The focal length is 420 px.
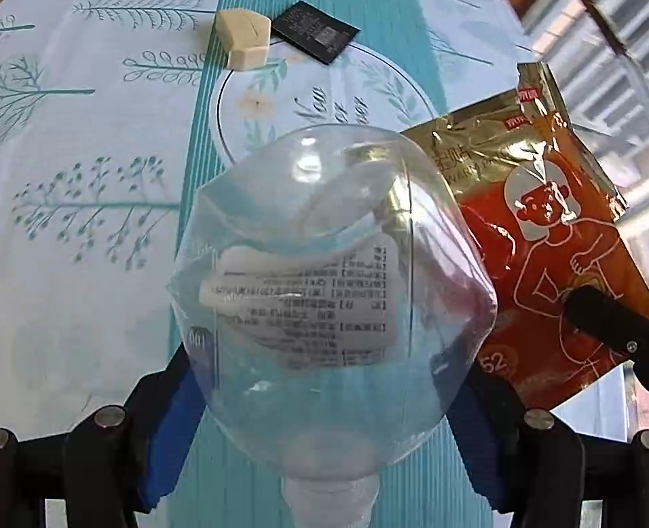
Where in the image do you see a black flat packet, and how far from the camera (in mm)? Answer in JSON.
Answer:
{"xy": [316, 30], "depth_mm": 344}

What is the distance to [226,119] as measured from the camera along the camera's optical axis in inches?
11.73

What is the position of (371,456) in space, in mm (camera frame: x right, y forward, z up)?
(11, 88, -44)

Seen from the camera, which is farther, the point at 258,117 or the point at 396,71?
the point at 396,71

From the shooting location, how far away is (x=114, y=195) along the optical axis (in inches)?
10.09

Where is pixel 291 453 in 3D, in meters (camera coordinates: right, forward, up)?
(-0.007, 0.087, -0.042)

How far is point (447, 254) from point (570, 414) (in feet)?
1.040

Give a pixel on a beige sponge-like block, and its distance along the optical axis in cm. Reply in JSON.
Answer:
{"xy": [243, 37], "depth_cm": 29.7}

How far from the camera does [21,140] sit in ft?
0.802

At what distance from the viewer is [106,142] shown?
0.870ft

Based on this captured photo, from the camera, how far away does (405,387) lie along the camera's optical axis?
8.4 cm

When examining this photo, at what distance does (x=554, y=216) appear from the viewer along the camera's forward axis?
0.162 m

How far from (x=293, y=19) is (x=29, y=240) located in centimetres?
29.5

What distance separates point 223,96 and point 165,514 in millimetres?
299

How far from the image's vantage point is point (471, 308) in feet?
0.283

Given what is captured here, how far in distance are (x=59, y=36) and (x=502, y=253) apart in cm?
38.7

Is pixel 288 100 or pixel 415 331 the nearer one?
pixel 415 331

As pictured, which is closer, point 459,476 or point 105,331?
point 105,331

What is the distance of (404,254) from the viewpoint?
0.081m

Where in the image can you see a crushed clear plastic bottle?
(331,287)
